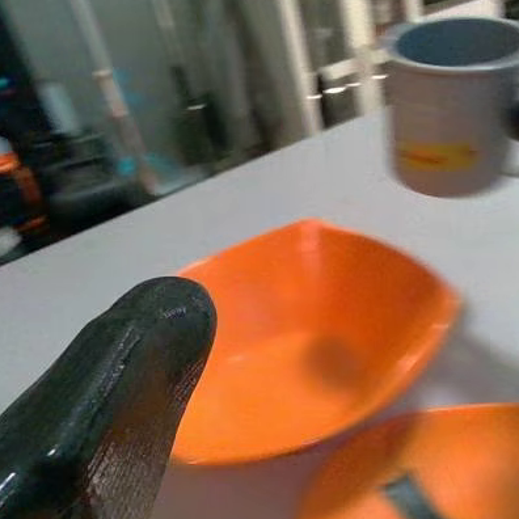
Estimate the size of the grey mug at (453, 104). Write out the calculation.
Actual size ≈ 10.3 cm
Edges: (444, 197), (462, 17)
Size in the image = sqrt((462 - 444)^2 + (197 - 17)^2) = 181 px
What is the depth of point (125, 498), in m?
0.067
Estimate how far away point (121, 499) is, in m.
0.066
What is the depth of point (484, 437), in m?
0.259
